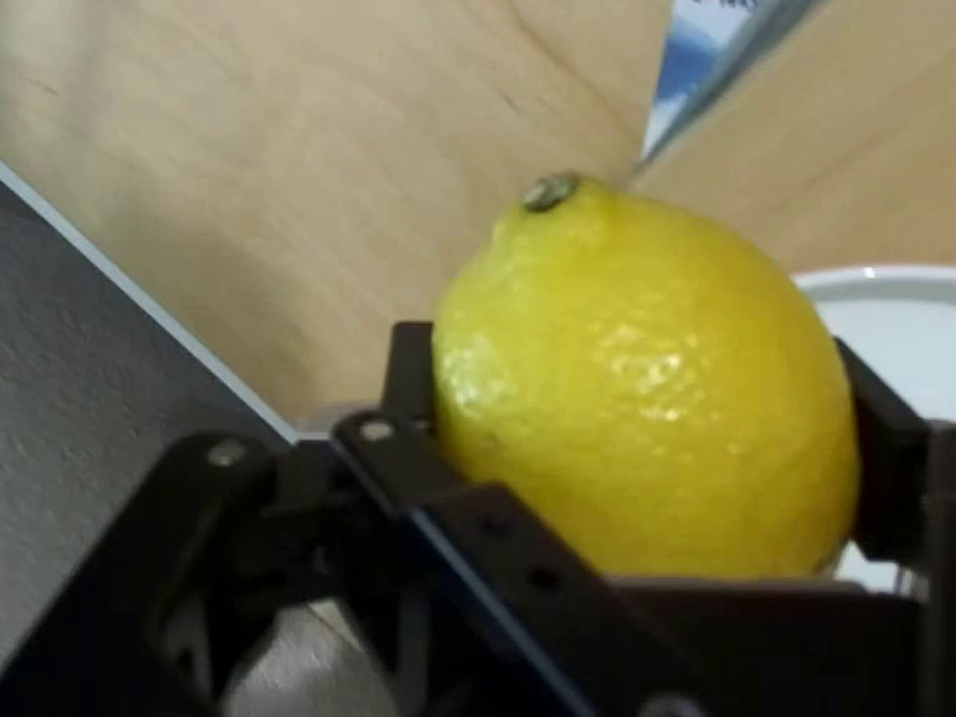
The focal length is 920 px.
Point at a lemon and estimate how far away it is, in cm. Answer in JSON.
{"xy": [644, 400], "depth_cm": 12.4}
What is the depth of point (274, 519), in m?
0.111
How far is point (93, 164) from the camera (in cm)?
36.6
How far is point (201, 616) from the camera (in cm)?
9.1
